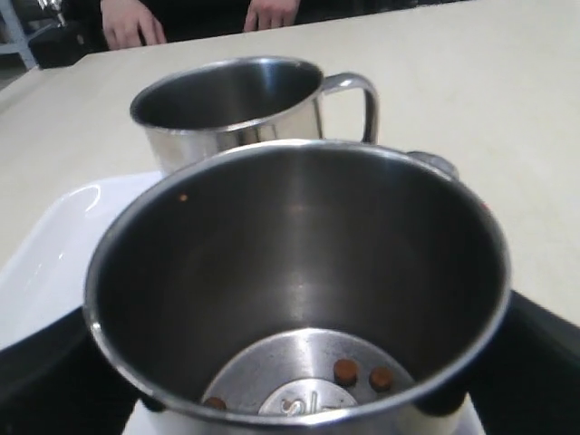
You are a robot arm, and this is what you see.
Could you estimate how far the surface at (x=264, y=27) is from the camera? Answer: 770 millimeters
Looking at this photo, what's the depth of the surface at (x=439, y=278)? Answer: 117 millimeters
As seen in the photo, which lies farther from the camera: the surface at (x=197, y=56) or the surface at (x=416, y=59)? Answer: The surface at (x=197, y=56)
Can you measure the surface at (x=416, y=59) to the surface at (x=197, y=56)? Answer: 251 millimeters
From the surface at (x=310, y=20), how far is the surface at (x=264, y=27)? Answer: 88 millimeters
